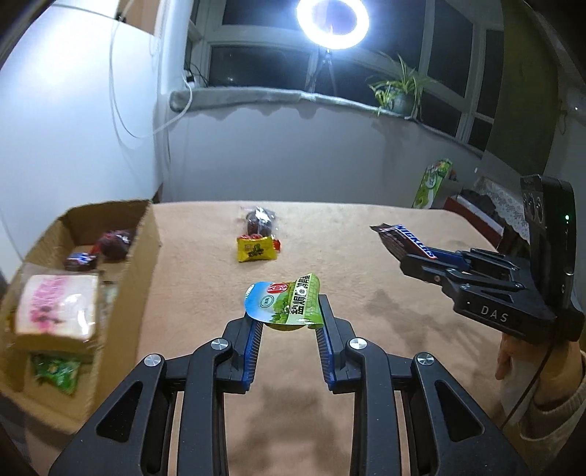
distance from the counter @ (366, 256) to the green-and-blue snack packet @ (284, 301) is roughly 23 centimeters
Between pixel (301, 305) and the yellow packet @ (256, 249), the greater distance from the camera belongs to the yellow packet @ (256, 249).
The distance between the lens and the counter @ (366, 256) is 30 centimeters.
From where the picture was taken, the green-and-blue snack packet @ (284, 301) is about 10 centimeters away.
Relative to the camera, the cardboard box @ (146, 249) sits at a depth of 20 centimeters.
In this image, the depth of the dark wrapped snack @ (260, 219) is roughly 29 centimeters.
